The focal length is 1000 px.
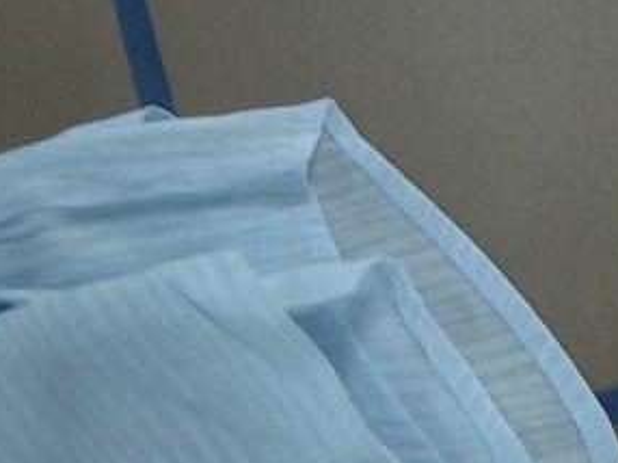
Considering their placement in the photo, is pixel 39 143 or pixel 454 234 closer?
pixel 454 234

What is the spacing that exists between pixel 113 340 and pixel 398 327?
72 mm

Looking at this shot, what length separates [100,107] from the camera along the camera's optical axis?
303mm

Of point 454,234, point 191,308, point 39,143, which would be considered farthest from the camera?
point 39,143

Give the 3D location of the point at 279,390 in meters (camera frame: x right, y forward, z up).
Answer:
(-0.007, 0.243, -0.039)

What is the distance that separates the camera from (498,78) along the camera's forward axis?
288 millimetres

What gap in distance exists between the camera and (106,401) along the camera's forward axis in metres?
0.25

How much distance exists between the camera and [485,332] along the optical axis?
0.26 meters

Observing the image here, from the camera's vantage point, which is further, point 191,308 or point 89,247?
point 89,247

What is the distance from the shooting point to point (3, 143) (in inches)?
11.86

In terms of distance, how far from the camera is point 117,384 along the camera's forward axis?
0.813ft

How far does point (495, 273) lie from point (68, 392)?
4.46 inches

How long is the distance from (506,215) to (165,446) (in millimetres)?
109

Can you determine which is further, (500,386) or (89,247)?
(89,247)

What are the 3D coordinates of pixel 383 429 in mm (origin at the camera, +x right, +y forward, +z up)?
(19, 247, -49)

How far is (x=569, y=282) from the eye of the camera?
26.1 cm

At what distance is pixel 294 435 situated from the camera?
24.1cm

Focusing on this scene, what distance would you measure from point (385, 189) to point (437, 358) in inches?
2.00

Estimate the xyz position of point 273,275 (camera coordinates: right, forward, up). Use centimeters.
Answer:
(-0.9, 26.6, -1.2)

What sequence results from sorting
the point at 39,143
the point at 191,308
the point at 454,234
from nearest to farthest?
the point at 191,308 → the point at 454,234 → the point at 39,143

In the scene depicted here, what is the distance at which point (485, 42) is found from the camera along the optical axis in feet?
0.96
